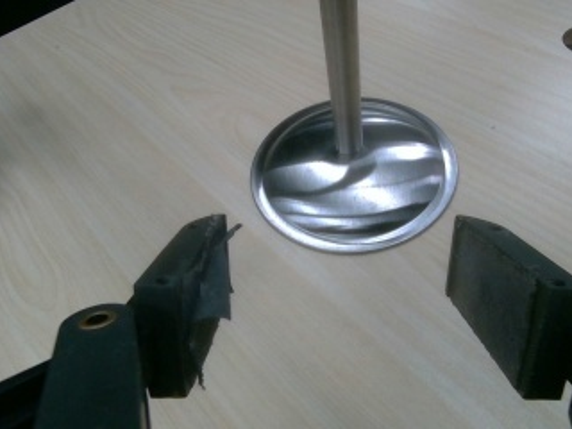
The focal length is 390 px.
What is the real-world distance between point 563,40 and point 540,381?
379mm

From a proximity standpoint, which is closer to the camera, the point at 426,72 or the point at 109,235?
the point at 109,235

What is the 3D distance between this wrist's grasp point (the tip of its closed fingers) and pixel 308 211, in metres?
0.152

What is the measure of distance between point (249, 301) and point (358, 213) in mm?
90

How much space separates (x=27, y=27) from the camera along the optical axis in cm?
50.5

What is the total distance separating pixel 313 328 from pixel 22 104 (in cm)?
38.3

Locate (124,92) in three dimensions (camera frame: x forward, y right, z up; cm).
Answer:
(38.8, -15.9, 12.1)

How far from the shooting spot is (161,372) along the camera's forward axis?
7.2 centimetres

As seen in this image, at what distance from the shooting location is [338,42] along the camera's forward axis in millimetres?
207

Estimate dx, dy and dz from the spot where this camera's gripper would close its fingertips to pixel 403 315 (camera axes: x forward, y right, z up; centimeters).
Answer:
(10.6, 5.3, -5.1)

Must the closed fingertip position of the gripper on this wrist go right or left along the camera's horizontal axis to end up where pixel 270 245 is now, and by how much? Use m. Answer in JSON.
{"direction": "left", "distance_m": 0.024}

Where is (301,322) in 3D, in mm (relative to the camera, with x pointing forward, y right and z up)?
(227, 9, -63)

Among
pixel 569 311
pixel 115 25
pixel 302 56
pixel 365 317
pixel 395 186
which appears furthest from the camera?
pixel 115 25

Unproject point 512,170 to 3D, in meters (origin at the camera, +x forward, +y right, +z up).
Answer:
(0.259, 0.155, 0.030)

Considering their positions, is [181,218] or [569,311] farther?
[181,218]

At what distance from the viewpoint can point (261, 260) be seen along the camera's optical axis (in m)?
0.255

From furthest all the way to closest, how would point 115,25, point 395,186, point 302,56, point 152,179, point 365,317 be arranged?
point 115,25
point 302,56
point 152,179
point 395,186
point 365,317

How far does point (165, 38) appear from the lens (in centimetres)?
43.1

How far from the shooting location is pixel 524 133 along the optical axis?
0.899 ft

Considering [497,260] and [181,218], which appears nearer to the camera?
[497,260]

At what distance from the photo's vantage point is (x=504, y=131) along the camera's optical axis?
0.914ft

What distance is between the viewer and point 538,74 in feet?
1.001

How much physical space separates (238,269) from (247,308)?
0.092 ft

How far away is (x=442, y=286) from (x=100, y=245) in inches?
9.21

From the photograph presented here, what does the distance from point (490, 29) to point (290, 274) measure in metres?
0.297

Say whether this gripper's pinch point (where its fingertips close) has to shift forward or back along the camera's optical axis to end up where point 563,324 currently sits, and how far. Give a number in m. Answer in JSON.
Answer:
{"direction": "back", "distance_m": 0.046}

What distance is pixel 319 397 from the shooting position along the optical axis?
20.3 centimetres
